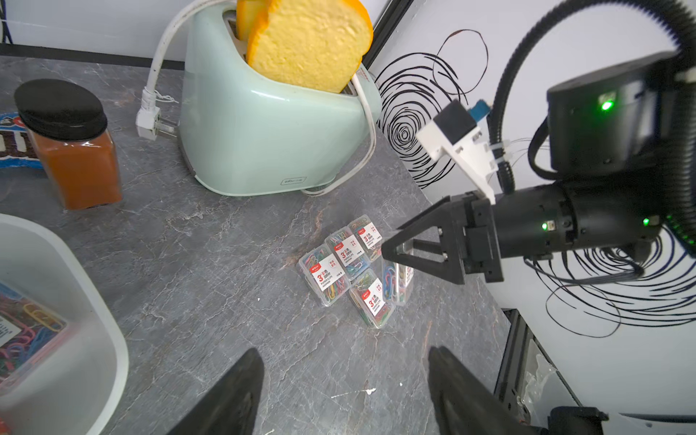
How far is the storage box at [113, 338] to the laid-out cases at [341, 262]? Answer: 24.3 cm.
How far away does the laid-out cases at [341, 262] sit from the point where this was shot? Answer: 35.3 cm.
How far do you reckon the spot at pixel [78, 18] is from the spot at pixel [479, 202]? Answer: 50.6 cm.
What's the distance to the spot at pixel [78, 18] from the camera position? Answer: 30.3 cm.
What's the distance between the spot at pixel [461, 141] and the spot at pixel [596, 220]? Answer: 11.4 cm.
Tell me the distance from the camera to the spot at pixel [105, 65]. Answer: 31.2 cm.
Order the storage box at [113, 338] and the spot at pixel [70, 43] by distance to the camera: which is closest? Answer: The storage box at [113, 338].
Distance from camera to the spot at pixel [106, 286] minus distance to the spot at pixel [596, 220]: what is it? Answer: 3.8 cm.
